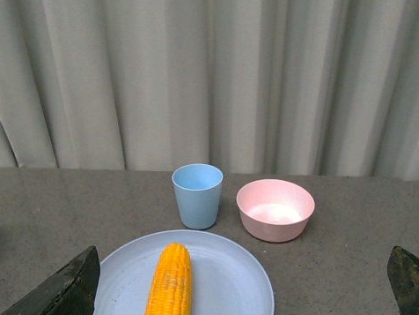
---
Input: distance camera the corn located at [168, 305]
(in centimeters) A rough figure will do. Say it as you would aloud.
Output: thirty-six centimetres
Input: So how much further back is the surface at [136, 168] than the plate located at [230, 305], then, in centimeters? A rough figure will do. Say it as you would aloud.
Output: thirty-two centimetres
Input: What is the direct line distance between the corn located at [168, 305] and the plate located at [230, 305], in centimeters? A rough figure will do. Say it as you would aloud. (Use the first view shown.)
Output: nine centimetres
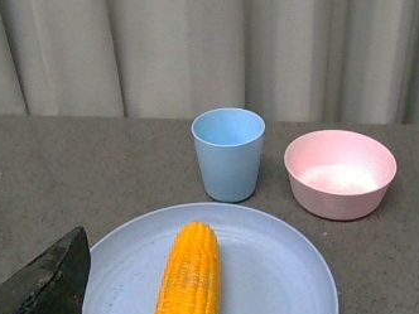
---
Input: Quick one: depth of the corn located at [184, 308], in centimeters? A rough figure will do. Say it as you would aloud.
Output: thirty-eight centimetres
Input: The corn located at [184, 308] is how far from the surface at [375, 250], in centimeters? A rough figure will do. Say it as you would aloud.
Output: twenty-one centimetres
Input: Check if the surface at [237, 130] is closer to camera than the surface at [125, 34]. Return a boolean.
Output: true
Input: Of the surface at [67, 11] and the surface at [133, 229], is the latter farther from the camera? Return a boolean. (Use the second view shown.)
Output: false
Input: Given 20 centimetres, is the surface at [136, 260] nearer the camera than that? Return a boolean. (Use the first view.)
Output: false
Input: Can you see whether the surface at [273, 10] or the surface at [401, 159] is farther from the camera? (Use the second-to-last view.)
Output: the surface at [401, 159]
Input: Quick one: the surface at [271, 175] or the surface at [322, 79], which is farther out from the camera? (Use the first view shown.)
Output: the surface at [271, 175]
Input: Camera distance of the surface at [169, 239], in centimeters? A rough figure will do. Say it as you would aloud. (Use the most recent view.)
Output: fifty centimetres
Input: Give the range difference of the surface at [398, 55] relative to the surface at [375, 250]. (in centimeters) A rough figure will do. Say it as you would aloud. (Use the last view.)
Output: fifteen centimetres
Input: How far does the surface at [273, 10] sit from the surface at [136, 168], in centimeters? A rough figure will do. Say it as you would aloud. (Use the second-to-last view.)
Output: forty centimetres
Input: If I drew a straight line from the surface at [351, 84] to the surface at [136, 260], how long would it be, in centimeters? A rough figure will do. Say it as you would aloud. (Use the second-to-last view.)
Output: forty-eight centimetres
